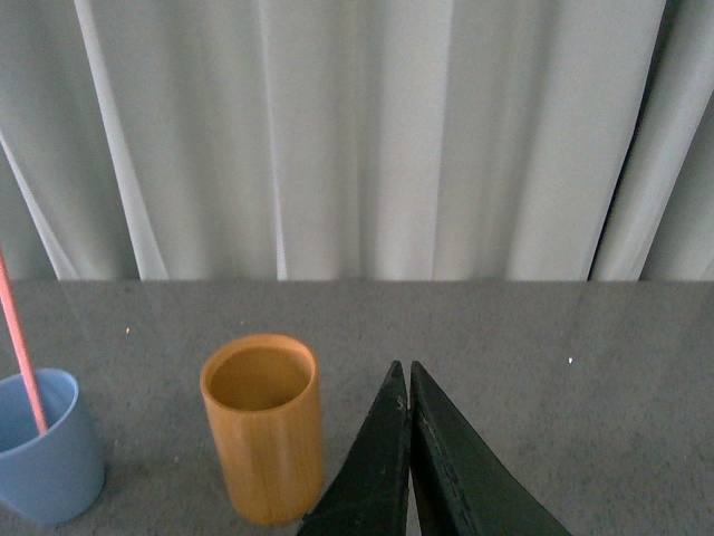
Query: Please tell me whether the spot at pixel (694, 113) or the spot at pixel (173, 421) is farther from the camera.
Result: It's the spot at pixel (694, 113).
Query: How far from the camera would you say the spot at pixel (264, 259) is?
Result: Looks like 0.661 metres.
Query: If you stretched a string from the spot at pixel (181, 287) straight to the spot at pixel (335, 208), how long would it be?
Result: It's about 0.246 metres.
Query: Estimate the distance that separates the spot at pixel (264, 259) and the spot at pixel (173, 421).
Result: They're about 0.287 metres apart.
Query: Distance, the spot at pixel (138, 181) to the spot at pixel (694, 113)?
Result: Just about 0.655 metres.
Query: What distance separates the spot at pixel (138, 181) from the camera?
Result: Approximately 0.546 metres.
